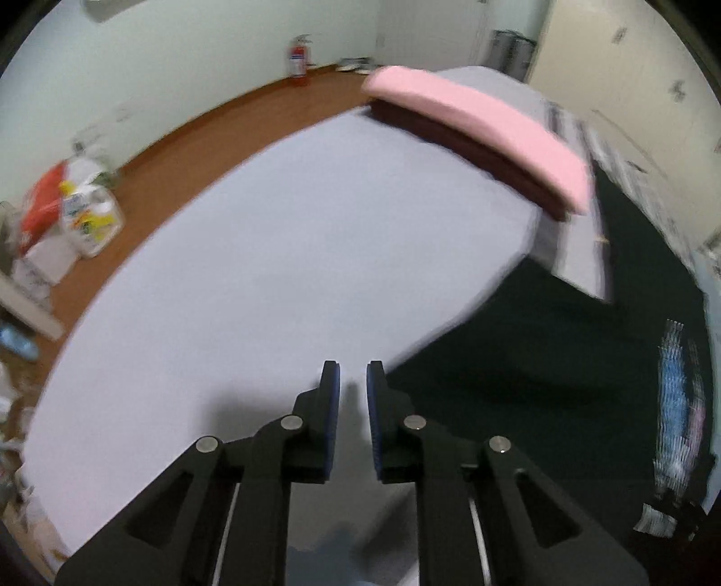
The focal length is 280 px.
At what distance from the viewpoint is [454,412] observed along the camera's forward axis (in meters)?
0.155

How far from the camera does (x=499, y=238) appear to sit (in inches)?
9.18

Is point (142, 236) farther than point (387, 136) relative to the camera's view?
Yes

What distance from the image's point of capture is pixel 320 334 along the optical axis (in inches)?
7.12

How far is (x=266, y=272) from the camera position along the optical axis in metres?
0.201

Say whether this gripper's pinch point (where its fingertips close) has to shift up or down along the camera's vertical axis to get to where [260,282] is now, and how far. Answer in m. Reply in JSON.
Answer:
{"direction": "up", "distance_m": 0.044}

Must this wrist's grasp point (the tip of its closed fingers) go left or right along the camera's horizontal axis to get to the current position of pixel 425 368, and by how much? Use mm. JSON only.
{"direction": "right", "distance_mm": 45}

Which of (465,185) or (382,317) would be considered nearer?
(382,317)

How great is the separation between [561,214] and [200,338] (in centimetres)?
38.5

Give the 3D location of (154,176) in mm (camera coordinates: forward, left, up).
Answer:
(975, 938, 556)

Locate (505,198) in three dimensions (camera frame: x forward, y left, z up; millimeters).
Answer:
(265, -168, 108)

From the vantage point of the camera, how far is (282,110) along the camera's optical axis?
1265 millimetres

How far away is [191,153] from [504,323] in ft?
4.733

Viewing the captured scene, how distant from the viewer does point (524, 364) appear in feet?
0.543

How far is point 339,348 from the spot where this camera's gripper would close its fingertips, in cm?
4.7

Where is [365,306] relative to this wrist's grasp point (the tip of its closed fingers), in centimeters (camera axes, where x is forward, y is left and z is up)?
(6.1, -0.8, 2.7)

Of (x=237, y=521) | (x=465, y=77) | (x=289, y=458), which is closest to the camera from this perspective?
(x=237, y=521)

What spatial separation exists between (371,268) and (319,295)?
0.044m

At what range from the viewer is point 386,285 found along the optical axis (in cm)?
20.1

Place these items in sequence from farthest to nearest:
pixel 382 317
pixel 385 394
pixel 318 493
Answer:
pixel 382 317, pixel 318 493, pixel 385 394

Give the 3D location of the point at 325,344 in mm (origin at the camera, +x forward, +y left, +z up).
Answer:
(177, 19, -31)

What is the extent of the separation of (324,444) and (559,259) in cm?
28.1

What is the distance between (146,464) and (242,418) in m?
0.088

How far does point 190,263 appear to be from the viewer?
0.659 ft

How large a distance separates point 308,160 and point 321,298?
0.165m

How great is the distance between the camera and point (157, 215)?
872 millimetres

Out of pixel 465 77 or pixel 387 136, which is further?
pixel 465 77
